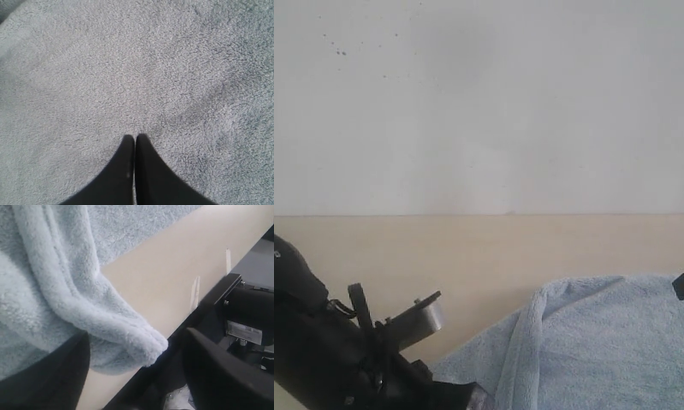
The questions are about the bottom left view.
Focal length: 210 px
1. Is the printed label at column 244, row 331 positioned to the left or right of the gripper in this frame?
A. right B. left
A
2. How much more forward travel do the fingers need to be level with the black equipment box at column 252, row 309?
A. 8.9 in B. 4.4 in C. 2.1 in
A
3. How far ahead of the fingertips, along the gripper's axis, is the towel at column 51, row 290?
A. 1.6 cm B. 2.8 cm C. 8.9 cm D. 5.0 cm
D
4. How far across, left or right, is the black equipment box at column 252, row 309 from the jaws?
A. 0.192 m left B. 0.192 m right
B
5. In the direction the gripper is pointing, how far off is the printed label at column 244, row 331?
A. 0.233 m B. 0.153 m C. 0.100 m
A
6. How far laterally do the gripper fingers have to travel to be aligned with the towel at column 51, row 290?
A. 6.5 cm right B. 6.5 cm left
B
